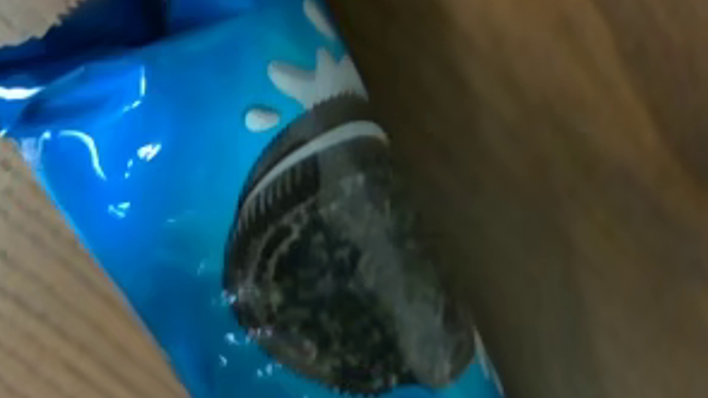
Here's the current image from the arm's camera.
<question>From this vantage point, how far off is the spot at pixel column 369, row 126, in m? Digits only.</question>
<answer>0.100</answer>
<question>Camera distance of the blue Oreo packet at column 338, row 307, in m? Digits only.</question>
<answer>0.096</answer>
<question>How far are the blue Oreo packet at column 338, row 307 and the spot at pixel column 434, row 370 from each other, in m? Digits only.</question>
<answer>0.019</answer>
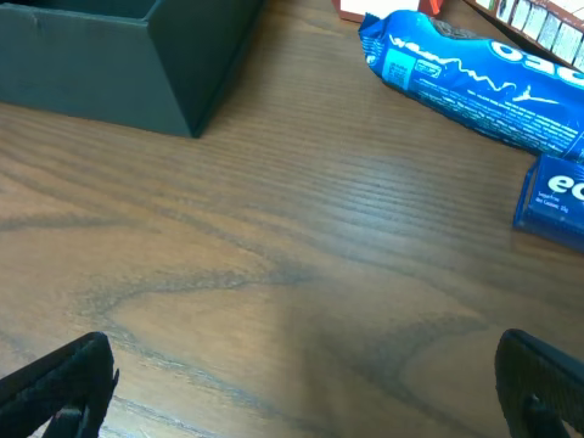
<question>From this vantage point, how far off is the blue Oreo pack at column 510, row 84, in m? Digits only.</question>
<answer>0.199</answer>
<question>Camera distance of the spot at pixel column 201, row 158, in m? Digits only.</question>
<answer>0.234</answer>
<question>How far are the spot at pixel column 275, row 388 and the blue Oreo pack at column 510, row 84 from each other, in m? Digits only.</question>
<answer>0.188</answer>
